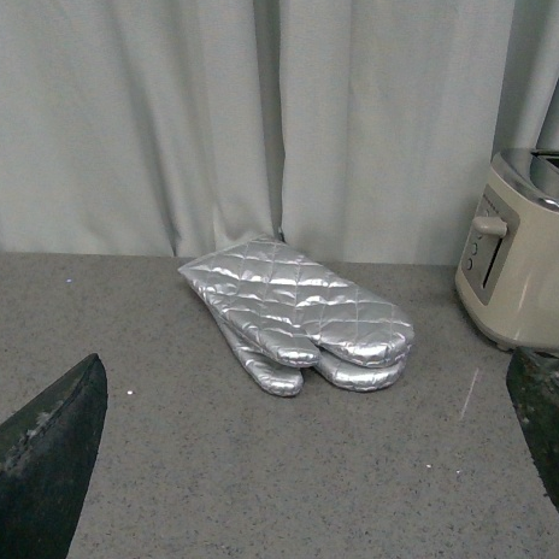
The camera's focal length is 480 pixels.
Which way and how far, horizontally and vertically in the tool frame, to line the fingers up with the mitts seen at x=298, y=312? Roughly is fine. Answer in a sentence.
It's 4 cm to the right and 24 cm down in the gripper's frame.
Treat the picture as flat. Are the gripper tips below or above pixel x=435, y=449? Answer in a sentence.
The gripper tips appear above pixel x=435, y=449 in the picture.
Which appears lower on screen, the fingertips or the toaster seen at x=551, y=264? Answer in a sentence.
The fingertips are lower in the image.
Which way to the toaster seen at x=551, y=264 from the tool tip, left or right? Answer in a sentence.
The side of the gripper that the toaster seen at x=551, y=264 is on is the right.
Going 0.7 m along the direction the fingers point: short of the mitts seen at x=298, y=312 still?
Nope.
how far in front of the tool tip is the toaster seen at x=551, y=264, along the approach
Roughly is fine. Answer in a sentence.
The axial distance from the jaws to the toaster seen at x=551, y=264 is 32 cm.
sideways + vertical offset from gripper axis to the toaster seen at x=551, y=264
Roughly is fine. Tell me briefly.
Go 27 cm to the right and 15 cm down.
